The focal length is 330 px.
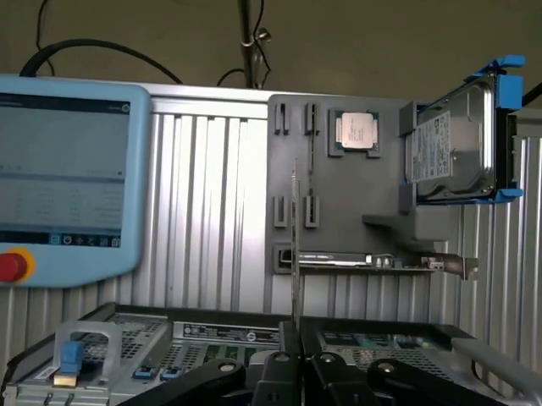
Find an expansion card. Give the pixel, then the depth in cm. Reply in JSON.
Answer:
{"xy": [373, 261], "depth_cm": 33.0}

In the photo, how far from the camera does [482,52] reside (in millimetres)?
1321

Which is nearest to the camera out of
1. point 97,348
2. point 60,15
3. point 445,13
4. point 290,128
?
point 97,348

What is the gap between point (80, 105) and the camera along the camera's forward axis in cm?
36.8

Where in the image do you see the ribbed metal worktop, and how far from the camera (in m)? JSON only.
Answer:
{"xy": [212, 212], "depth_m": 0.403}

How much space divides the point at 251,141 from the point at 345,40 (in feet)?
3.586

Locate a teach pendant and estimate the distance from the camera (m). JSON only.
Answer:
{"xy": [69, 178], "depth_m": 0.366}

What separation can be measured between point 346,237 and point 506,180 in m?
0.181

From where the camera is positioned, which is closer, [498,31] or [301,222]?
[301,222]

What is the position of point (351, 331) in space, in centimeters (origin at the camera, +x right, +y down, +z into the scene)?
(9.5, 14.7, 38.9)

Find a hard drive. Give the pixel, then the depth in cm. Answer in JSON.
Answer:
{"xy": [453, 144], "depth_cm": 30.6}

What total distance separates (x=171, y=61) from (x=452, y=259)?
1242 millimetres

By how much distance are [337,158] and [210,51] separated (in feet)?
3.441

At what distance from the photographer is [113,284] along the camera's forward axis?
393 millimetres

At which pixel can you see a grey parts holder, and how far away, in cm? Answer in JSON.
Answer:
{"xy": [339, 204], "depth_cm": 40.5}

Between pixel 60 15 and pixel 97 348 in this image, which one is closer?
pixel 97 348

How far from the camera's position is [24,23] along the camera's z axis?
1230mm

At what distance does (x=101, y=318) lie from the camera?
0.353m

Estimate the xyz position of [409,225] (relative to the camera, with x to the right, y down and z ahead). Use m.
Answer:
(0.117, 0.016, 0.280)

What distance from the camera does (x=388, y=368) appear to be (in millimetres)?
100

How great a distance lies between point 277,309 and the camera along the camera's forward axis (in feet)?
1.327

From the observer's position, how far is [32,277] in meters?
0.352

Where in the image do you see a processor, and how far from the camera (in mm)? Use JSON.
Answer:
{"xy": [357, 134], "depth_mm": 394}
